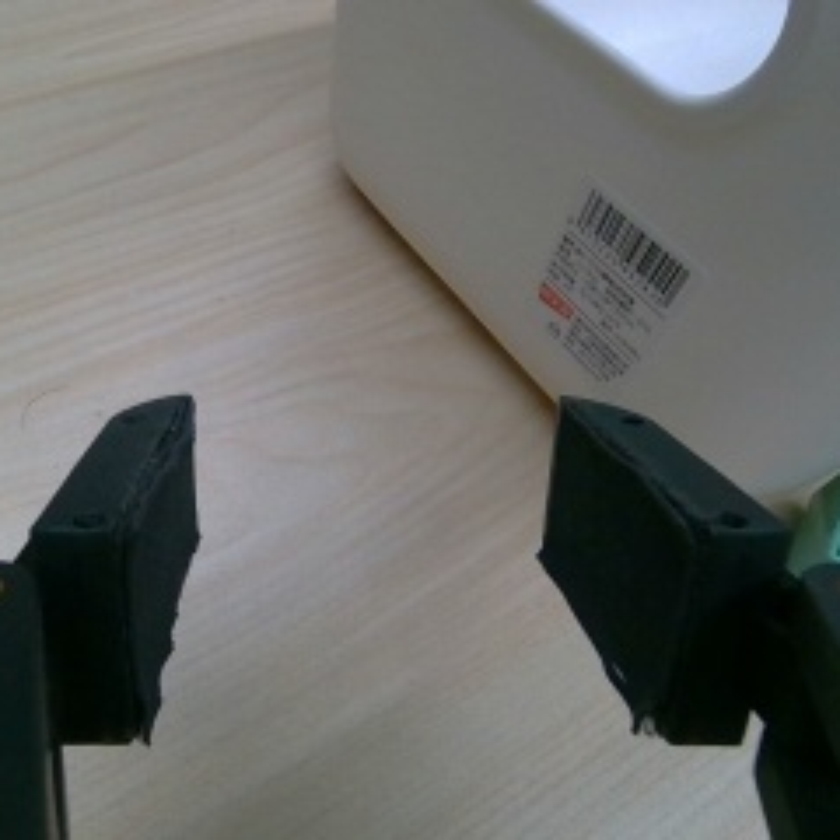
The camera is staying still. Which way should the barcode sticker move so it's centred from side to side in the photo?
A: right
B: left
B: left
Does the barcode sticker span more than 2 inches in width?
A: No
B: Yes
A: No
